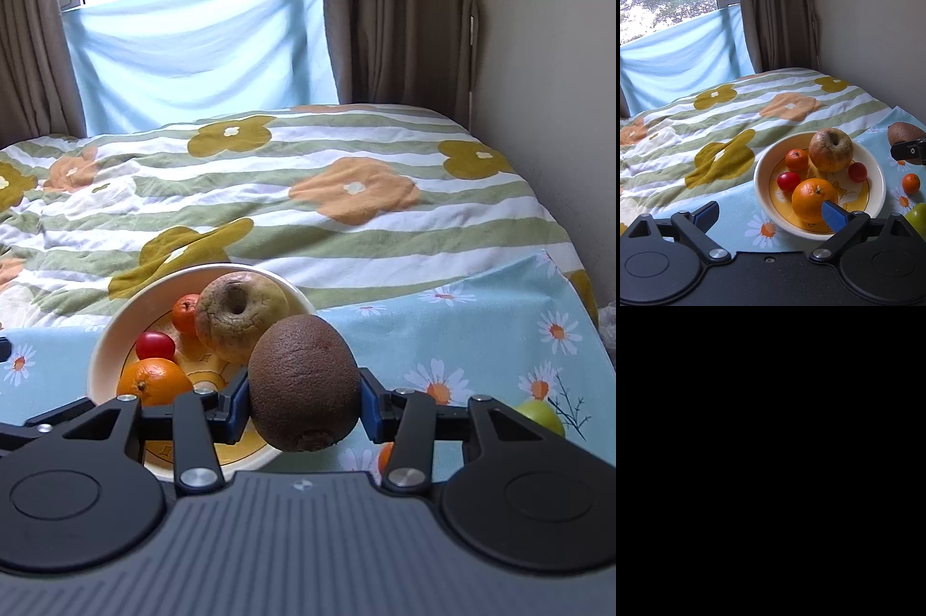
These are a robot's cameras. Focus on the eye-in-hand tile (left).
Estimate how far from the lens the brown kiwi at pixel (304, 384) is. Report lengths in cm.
Looks like 11.6 centimetres.
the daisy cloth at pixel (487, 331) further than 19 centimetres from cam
yep
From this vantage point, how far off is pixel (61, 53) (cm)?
Roughly 88.2 centimetres from the viewpoint.
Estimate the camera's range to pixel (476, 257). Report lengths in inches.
The depth is 22.8 inches.
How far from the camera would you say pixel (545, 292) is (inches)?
12.6 inches, roughly.
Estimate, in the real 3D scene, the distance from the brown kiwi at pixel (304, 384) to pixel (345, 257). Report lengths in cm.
It's about 52.7 centimetres.
